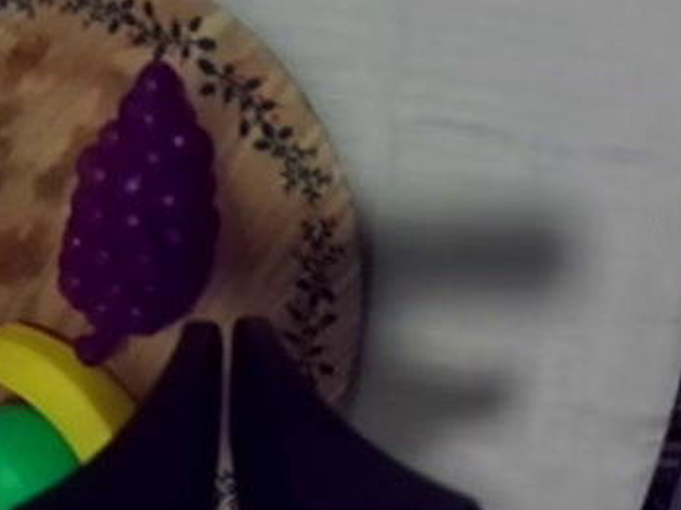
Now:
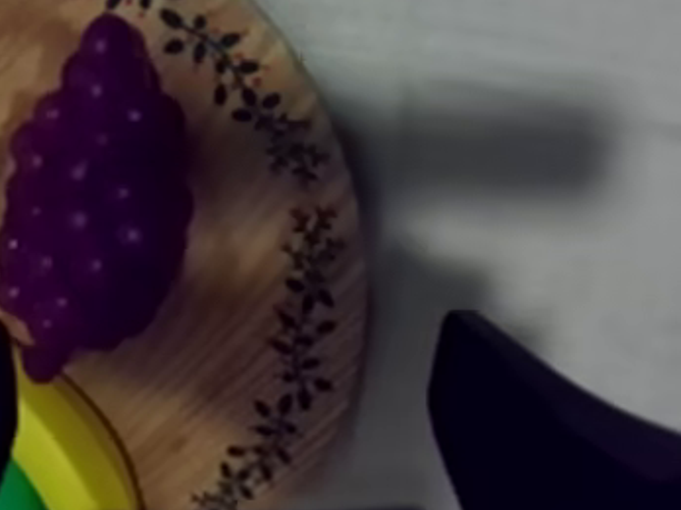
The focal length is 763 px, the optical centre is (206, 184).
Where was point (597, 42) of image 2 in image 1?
[548, 84]
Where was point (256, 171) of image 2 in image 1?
[272, 190]
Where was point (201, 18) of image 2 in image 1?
[230, 66]
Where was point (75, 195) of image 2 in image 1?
[129, 204]
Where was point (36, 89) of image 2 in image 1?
[93, 123]
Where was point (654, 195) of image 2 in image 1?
[600, 209]
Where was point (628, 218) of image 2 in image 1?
[579, 228]
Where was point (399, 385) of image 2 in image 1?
[390, 372]
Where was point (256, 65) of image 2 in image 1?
[273, 104]
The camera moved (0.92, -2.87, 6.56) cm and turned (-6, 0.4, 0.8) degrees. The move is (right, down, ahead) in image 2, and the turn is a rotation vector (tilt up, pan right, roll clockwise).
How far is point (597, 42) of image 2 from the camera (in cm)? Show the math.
Same point in image 1: (548, 84)
Lens distortion: too large to triangulate
Depth ≈ 24.8 cm
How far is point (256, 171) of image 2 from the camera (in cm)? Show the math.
Same point in image 1: (272, 190)
Lens distortion: small
Without the rotation = (272, 190) rotated by (6, -0.4, -0.8) degrees = (266, 109)
Shift in y = 109 - 171 = -62 px
Pixels from centre = 109 - 184 = -75 px
Depth = (focal length * move down - pixels from centre * move ahead) / shift = (763 * (-2.87) - (-75) * 6.56) / (-62) = (-2189.81 - (-492)) / (-62) = -1697.81 / (-62) = 27.4 cm
